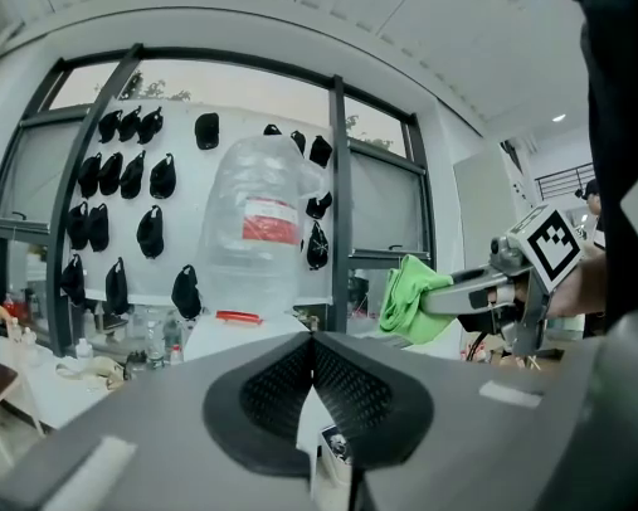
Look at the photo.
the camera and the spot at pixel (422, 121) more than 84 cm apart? yes
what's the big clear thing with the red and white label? It's a large clear plastic water bottle or jug.
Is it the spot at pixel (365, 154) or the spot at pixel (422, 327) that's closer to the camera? Looks like the spot at pixel (422, 327).
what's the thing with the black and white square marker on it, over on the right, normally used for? It's a hand-held gripper, used for grabbing and holding things.
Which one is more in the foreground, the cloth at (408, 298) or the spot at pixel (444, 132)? The cloth at (408, 298) is the nearer one.
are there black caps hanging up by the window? Yes, quite a few.
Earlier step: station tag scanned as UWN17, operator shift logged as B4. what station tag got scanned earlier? UWN17
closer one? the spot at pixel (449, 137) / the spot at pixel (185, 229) Should be the spot at pixel (185, 229).
